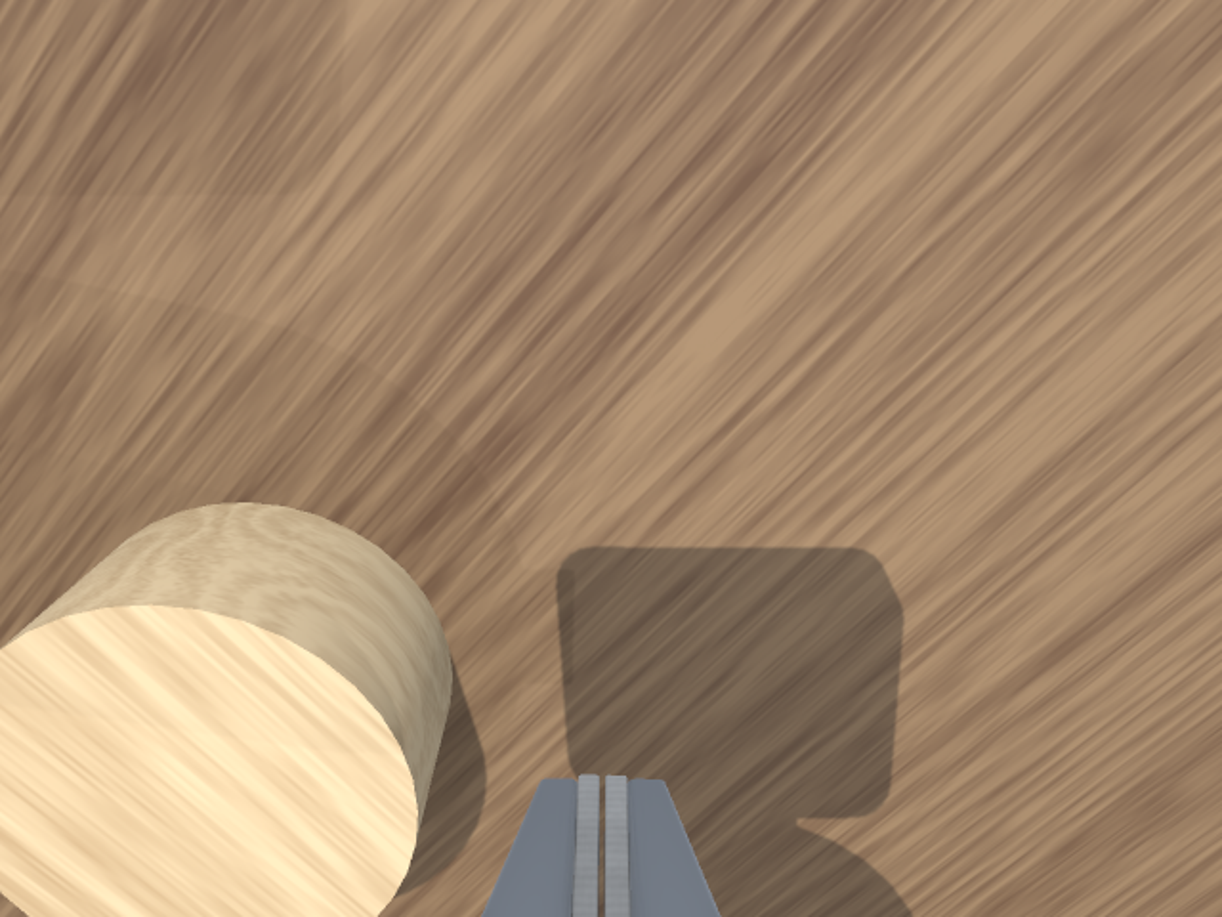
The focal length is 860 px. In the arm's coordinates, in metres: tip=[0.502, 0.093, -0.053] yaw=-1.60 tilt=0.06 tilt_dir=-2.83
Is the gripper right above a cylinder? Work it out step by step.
Cylinder: pixel (222, 725)
Going straight down, the gripper lands at: (598, 627)
Gap right in the image: about -0.046 m
Gap up in the image: about 0.005 m (as if seen from straight overhead; perspective puts the point's pixel below the landing spot)
Image right, in the arm's axes = (cos(yaw), sin(yaw)) = (cos(-1.60), sin(-1.60)) = (-0.029, -1.000)
Image up, in the arm's axes = (-sin(yaw), cos(yaw)) = (1.000, -0.029)
Move = gap right * image right + gap up * image up = -0.046 * (-0.029, -1.000) + 0.005 * (1.000, -0.029) = (0.006, 0.046) m
New position = tip + move = (0.502, 0.093) + (0.006, 0.046) = (0.508, 0.139) m
Distance to move = sqrt(0.006^2 + 0.046^2) = 0.046 m
Lined up (within 0.02 m)? 0.046 >= 0.02, so no
